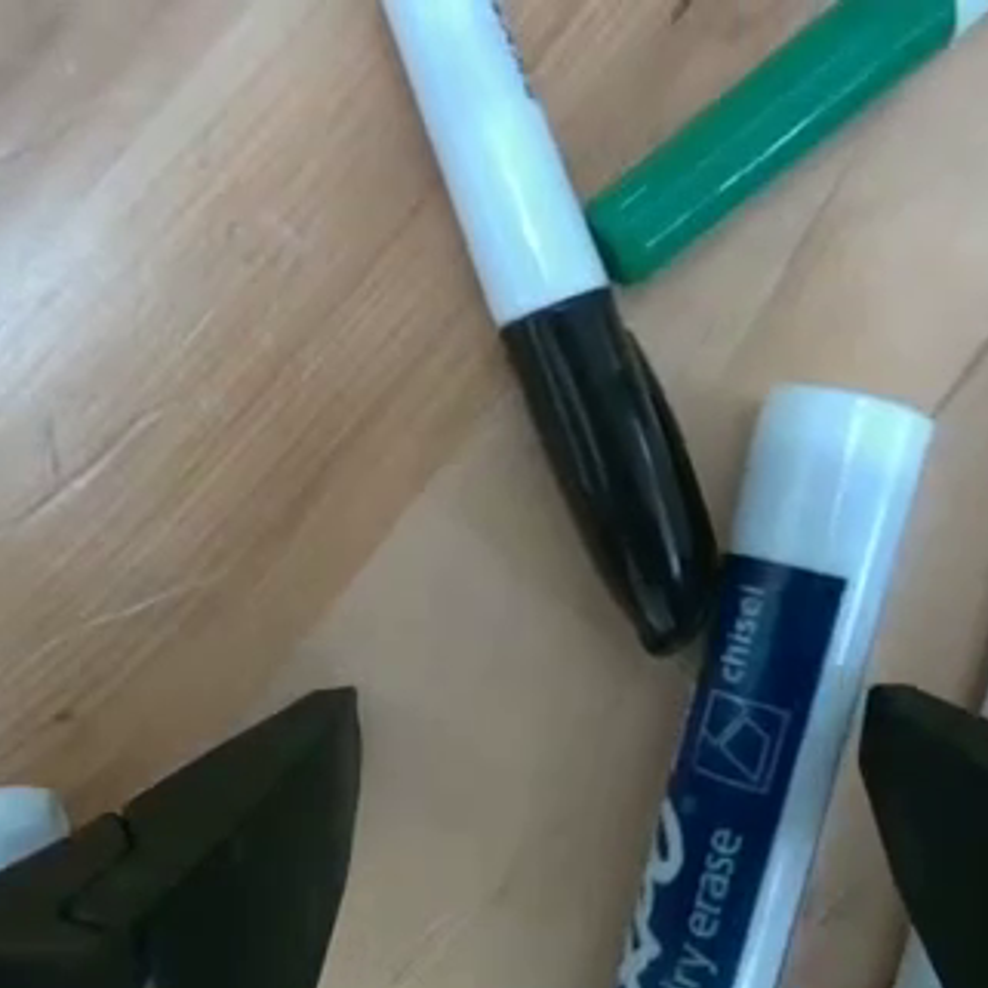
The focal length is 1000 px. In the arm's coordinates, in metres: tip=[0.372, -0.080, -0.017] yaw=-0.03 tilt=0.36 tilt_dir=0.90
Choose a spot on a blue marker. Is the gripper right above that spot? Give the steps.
Blue marker: at (737, 767)
Going straight down, the gripper lands at: (617, 733)
Error right in the image: about 0.008 m
Error up in the image: about -0.001 m
Image right, in the arm's axes = (cos(yaw), sin(yaw)) = (cos(-0.03), sin(-0.03)) = (1.000, -0.030)
Image up, in the arm's axes = (-sin(yaw), cos(yaw)) = (0.030, 1.000)
Move = error right * image right + error up * image up = 0.008 * (1.000, -0.030) + (-0.001) * (0.030, 1.000) = (0.008, -0.001) m
New position = tip + move = (0.372, -0.080) + (0.008, -0.001) = (0.380, -0.081) m
Length of the move = sqrt(0.008^2 + (-0.001)^2) = 0.008 m
Lined up (within 0.02 m)? 0.008 < 0.02, so yes
